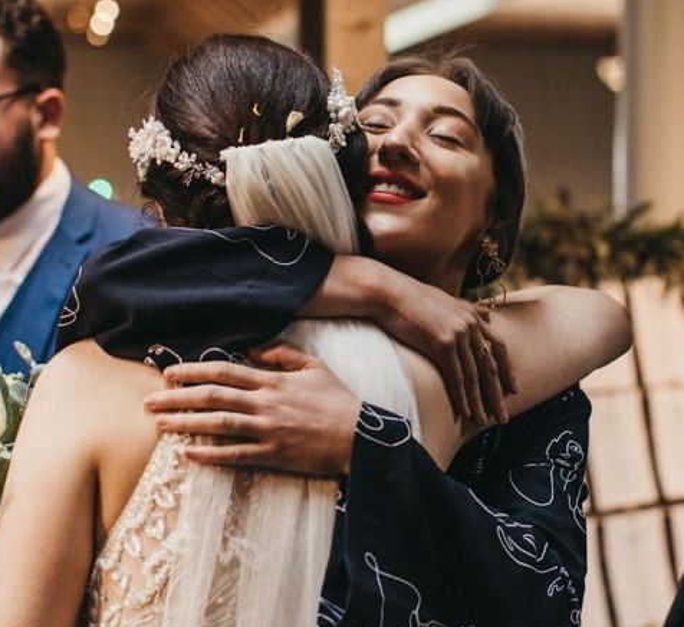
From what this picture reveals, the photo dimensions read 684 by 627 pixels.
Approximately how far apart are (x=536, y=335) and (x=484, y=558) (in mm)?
364

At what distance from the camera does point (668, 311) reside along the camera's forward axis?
3.62 meters

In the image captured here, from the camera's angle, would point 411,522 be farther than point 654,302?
No

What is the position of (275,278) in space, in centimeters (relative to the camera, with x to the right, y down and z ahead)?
(-7, -4, 148)

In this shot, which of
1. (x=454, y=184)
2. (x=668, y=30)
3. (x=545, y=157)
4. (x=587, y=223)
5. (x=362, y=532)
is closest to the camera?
(x=362, y=532)

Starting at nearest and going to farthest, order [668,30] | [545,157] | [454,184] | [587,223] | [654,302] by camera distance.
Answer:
1. [454,184]
2. [654,302]
3. [587,223]
4. [668,30]
5. [545,157]

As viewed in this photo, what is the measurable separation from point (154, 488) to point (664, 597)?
224 cm

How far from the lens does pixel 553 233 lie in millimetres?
4686

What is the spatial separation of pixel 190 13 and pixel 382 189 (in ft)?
11.2

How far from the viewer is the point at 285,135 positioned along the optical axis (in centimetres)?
152

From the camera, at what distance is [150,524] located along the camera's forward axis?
57.2 inches

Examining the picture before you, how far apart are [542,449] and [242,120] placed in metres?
0.54

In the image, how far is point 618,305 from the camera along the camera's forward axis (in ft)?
6.30

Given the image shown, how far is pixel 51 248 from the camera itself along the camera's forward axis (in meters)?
2.77

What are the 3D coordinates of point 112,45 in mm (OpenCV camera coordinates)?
(-713, -834, 4432)

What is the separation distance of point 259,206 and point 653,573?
223cm

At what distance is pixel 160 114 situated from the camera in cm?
156

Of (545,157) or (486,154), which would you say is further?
(545,157)

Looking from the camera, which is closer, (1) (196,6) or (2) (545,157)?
(1) (196,6)

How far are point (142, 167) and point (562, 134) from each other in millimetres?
11814

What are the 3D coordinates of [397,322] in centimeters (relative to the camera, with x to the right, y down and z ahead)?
(6, 1, 155)

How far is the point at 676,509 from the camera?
3.48 m

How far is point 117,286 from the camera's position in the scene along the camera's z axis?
1.46 metres
